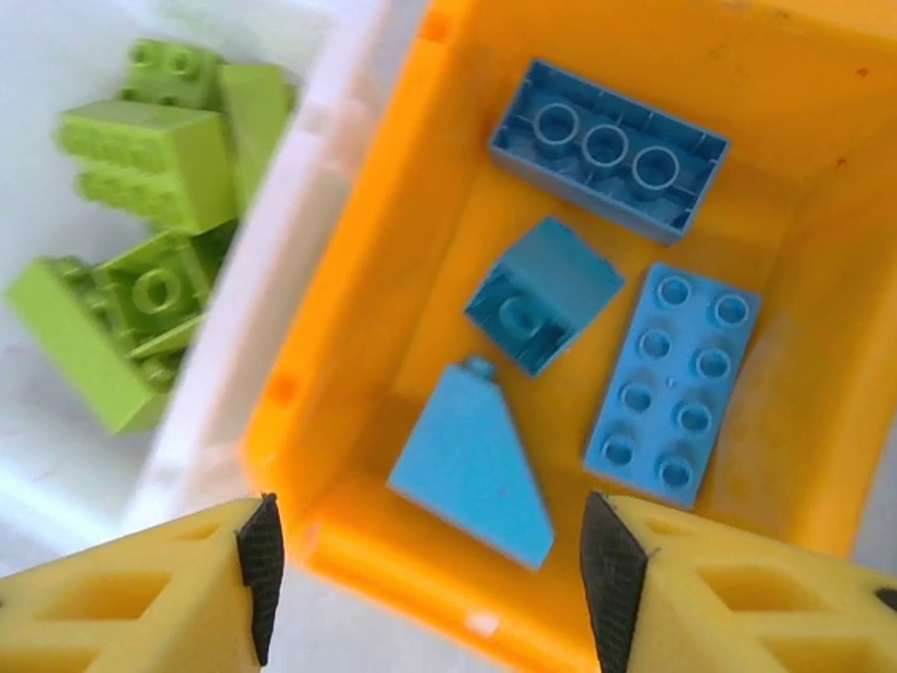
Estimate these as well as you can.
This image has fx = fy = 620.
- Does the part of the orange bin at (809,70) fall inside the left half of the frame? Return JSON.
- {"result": "no"}
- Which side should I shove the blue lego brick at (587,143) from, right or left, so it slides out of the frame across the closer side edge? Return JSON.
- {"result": "left"}
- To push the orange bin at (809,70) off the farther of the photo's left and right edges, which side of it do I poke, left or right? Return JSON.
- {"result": "right"}
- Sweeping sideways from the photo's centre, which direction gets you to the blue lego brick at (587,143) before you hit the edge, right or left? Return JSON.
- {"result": "right"}
